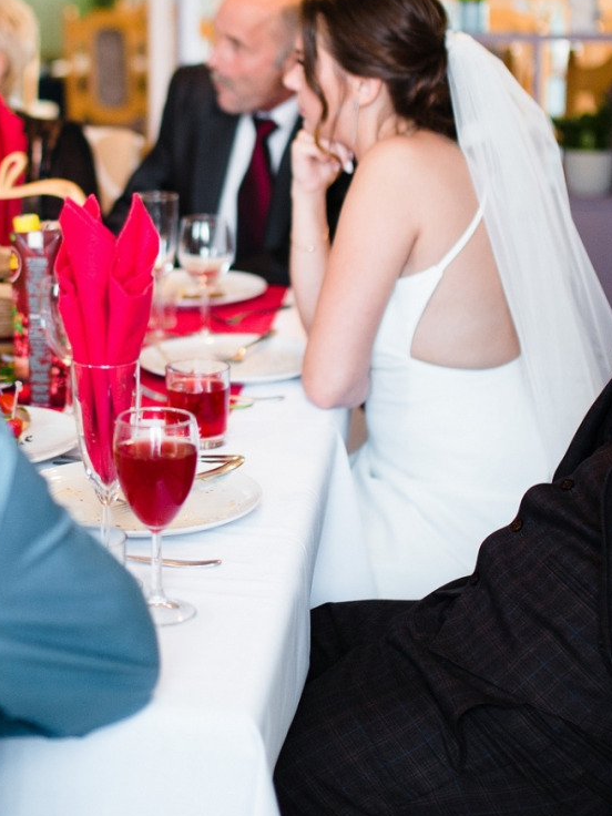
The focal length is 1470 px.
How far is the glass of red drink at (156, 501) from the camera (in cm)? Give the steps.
Endpoints: (155, 407), (155, 623)
Real size ~ 20.3 cm
Size in the image = 623 - 407 = 216 px
Distance from the camera = focal length * real size / size in the image = 1470 * 20.3 / 216 = 138.2 cm
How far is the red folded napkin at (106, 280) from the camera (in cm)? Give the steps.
Endpoints: (133, 199), (117, 364)
Real size ~ 19.0 cm
Size in the image = sqrt((133 - 117)**2 + (364 - 199)**2) = 166 px
Distance from the camera = focal length * real size / size in the image = 1470 * 19.0 / 166 = 168.3 cm
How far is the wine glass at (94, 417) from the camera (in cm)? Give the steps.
Endpoints: (56, 276), (114, 554)
Real size ~ 30.2 cm
Size in the image = sqrt((114 - 56)**2 + (554 - 276)**2) = 284 px
Distance from the camera = focal length * real size / size in the image = 1470 * 30.2 / 284 = 156.3 cm
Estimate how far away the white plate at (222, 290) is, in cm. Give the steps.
Endpoints: (154, 286), (265, 290)
Real size ~ 21.9 cm
Size in the image = sqrt((265 - 154)**2 + (290 - 286)**2) = 111 px
Distance from the camera = focal length * real size / size in the image = 1470 * 21.9 / 111 = 290.0 cm
